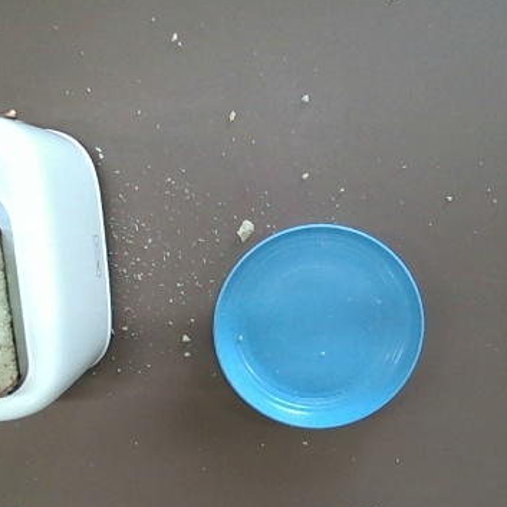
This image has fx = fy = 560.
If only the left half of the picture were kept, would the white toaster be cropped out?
no
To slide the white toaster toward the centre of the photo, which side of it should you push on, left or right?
left
